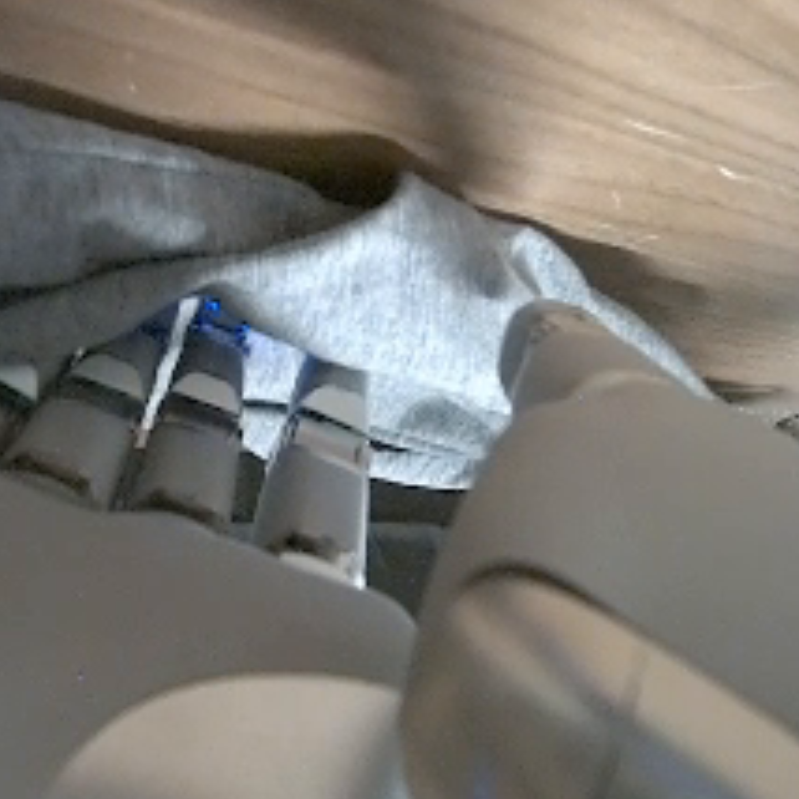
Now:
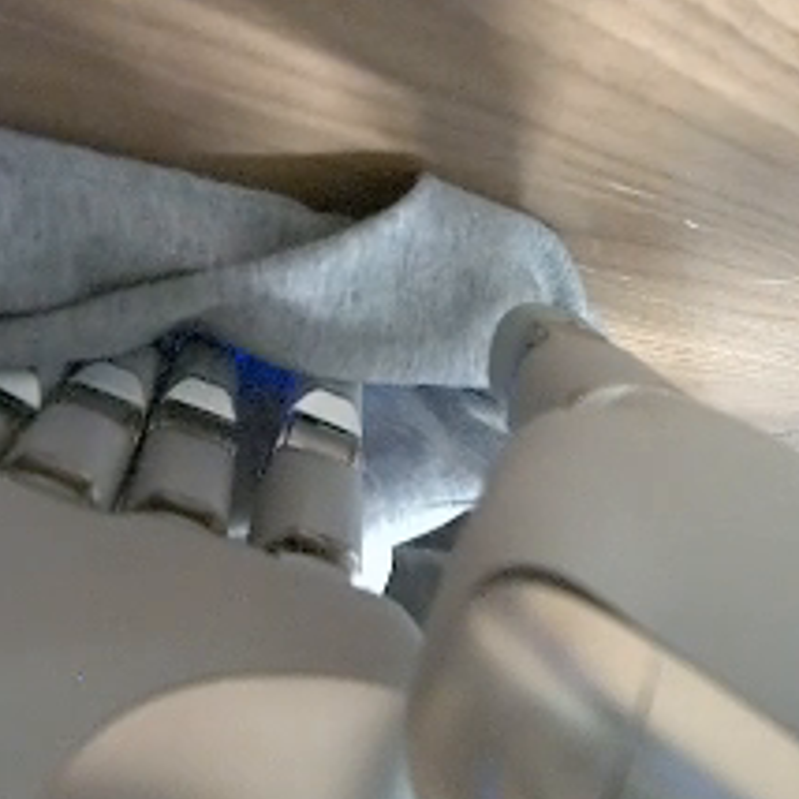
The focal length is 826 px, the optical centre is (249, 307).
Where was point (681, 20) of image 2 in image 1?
out of view
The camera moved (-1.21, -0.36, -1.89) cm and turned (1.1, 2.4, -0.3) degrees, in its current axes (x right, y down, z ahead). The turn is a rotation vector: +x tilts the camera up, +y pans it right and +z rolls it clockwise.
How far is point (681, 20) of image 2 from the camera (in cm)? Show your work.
Match in image 1: out of view, so can't triangulate
Depth by eye ≈ 11.6 cm
